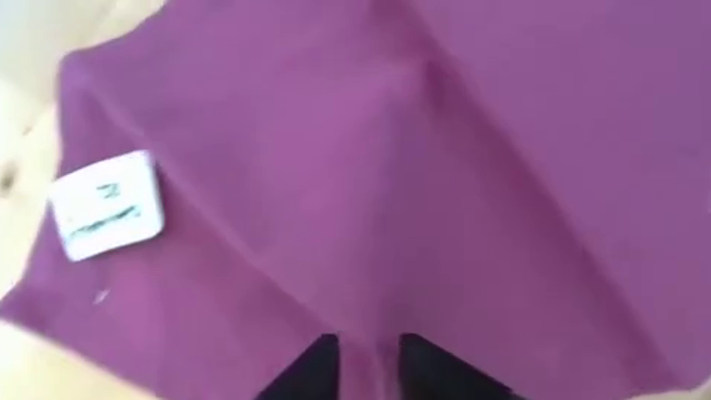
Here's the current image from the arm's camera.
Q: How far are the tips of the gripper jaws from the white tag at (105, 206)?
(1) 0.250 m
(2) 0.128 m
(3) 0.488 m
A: (2) 0.128 m
